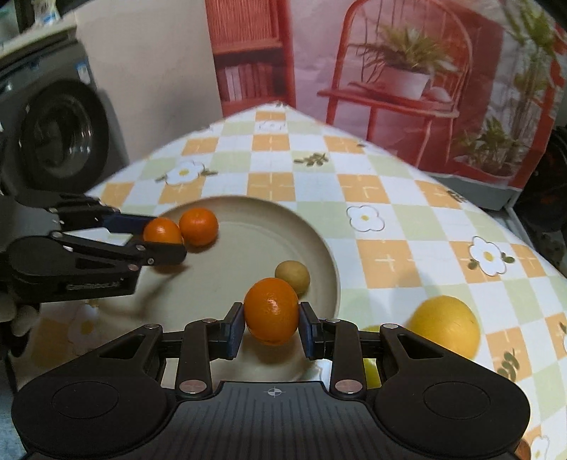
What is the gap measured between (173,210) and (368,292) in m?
0.20

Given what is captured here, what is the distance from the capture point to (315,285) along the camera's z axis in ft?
0.66

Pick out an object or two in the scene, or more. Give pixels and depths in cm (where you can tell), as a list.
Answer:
- small tan fruit (293, 278)
- lemon (444, 325): 13.5 cm
- checked cloth (389, 212): 26.9 cm

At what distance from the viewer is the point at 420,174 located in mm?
321

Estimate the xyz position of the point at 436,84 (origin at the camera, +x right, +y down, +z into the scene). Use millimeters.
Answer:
(473, -468, 539)

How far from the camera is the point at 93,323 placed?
199 mm

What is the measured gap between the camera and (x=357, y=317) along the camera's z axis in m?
0.20

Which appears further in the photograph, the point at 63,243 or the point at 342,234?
the point at 342,234

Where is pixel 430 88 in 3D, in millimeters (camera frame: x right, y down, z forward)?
(455, -456, 555)

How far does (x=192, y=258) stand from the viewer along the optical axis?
236mm

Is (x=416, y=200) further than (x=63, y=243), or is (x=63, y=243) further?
(x=416, y=200)

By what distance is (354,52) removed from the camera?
20.51 inches

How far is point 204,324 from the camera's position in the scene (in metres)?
0.10

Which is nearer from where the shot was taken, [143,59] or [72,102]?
[72,102]

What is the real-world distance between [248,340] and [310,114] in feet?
2.22

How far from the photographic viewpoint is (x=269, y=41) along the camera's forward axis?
51.6cm

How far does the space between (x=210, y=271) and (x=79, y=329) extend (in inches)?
5.76

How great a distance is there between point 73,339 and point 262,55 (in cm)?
69.9
